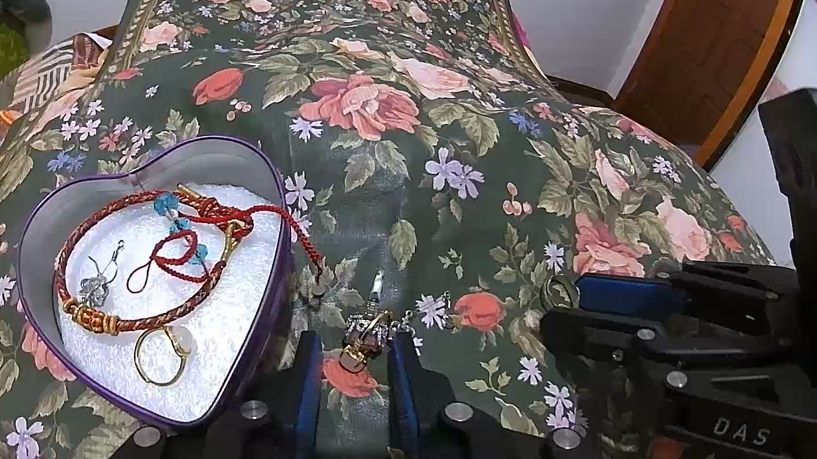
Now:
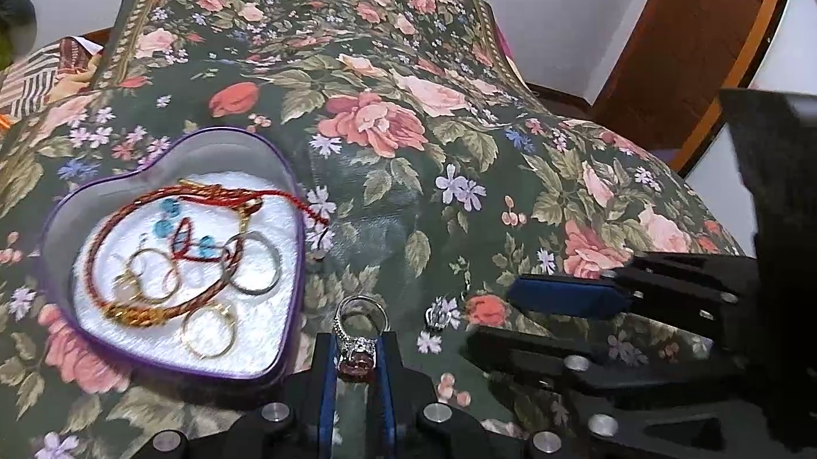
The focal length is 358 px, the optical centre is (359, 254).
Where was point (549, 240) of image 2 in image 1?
[559, 233]
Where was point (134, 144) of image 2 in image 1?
[120, 134]
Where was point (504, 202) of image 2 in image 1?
[506, 190]
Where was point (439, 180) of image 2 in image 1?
[429, 164]
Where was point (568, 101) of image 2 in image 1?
[591, 94]
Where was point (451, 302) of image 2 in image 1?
[439, 299]
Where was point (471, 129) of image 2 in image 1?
[471, 111]
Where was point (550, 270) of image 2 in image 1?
[558, 267]
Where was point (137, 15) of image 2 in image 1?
[143, 10]
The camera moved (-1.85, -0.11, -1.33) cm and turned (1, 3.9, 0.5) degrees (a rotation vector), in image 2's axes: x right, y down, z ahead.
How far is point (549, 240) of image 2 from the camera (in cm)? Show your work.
In image 1: (559, 233)
Lens distortion: too large to triangulate
Depth ≈ 18.5 cm
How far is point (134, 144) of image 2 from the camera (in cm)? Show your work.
In image 1: (120, 134)
Lens distortion: too large to triangulate
Depth ≈ 16.0 cm
